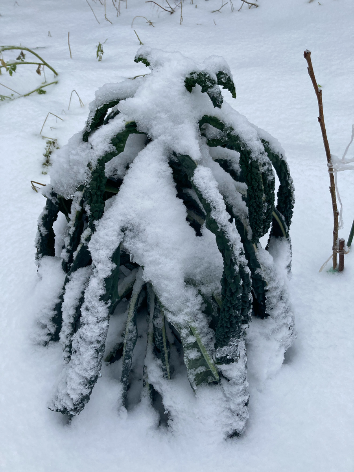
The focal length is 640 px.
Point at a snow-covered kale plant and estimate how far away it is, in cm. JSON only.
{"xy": [163, 242], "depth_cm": 103.6}
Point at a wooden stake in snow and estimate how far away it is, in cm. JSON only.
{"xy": [328, 155], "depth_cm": 119.1}
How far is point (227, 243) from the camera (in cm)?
97.0
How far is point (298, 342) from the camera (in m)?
1.228
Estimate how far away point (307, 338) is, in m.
1.226
